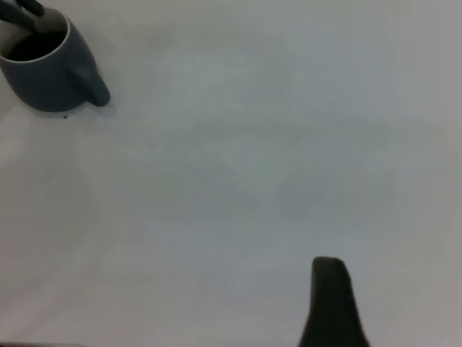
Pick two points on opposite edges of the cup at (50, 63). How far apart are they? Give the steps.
True size ≈ 8.8 cm
Edge pixels: (9, 82), (88, 47)
Apparent size = sqrt((88 - 9)^2 + (82 - 47)^2) = 86 px
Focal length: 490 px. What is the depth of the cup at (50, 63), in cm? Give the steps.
Depth = focal length * true size / apparent size = 490 * 8.8 / 86 = 50.1 cm
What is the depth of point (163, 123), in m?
0.547
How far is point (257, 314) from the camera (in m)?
0.448
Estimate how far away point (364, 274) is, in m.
0.466
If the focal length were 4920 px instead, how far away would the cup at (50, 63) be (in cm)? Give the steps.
Depth = focal length * true size / apparent size = 4920 * 8.8 / 86 = 503.4 cm
